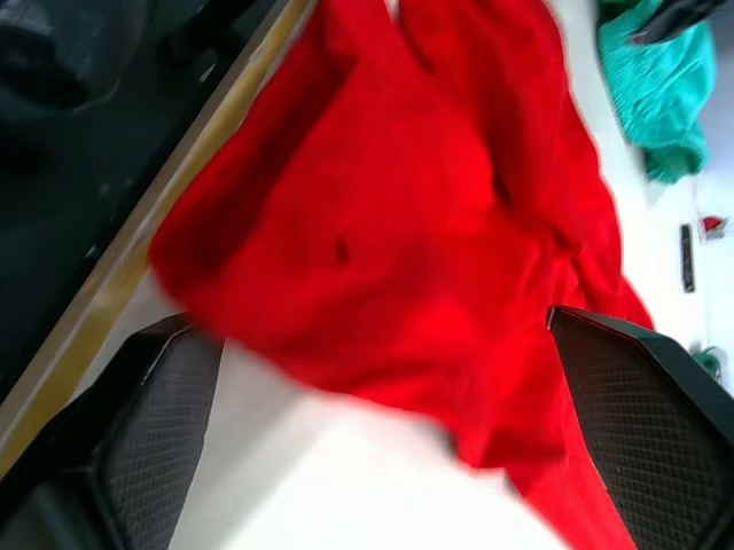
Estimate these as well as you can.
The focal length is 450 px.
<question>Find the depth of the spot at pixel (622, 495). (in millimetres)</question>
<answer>74</answer>
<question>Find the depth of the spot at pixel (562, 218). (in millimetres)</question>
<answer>208</answer>
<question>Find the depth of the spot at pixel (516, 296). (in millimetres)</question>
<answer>175</answer>
